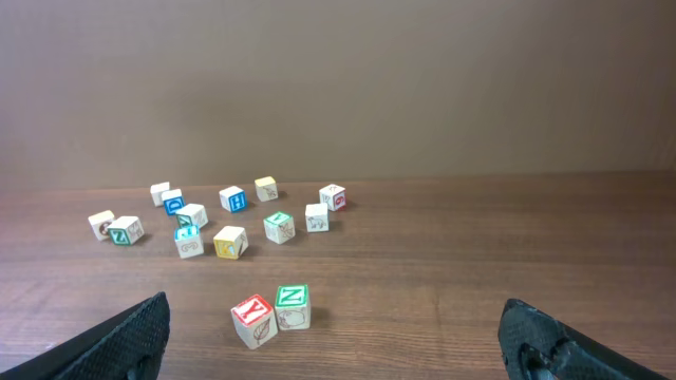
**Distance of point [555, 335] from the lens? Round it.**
7 centimetres

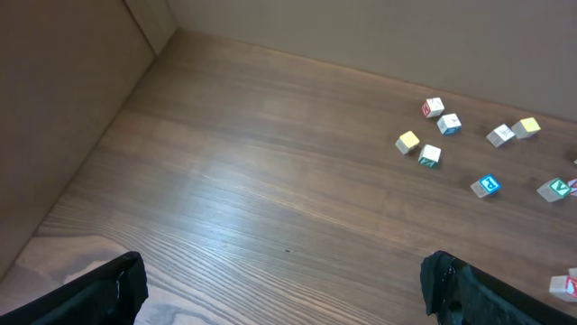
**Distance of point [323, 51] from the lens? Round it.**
70 centimetres

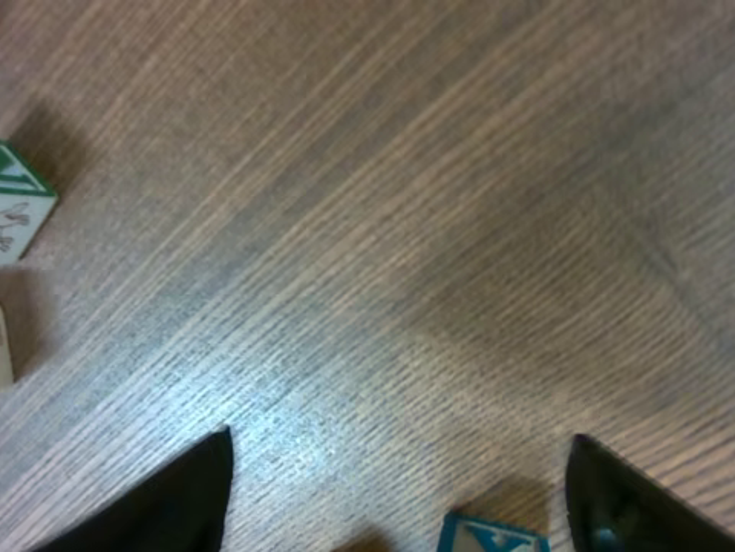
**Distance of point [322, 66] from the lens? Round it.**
14 centimetres

